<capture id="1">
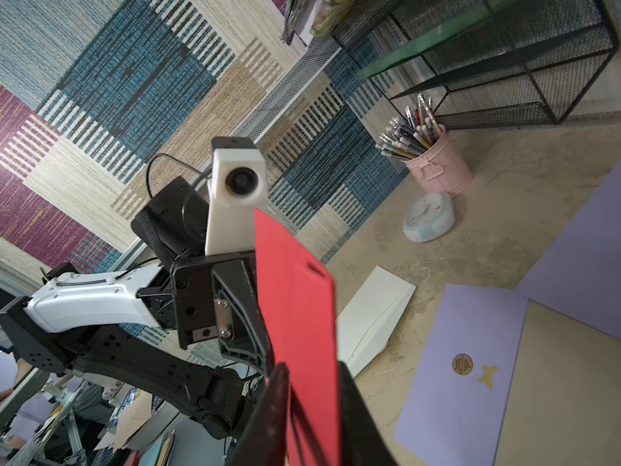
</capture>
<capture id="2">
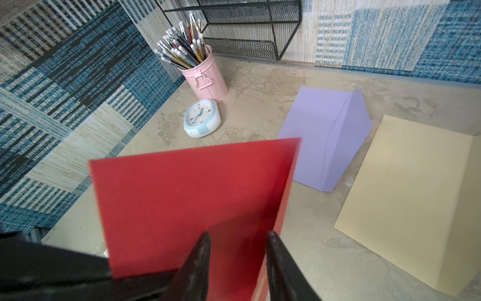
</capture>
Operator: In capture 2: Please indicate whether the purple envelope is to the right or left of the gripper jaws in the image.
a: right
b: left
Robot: a
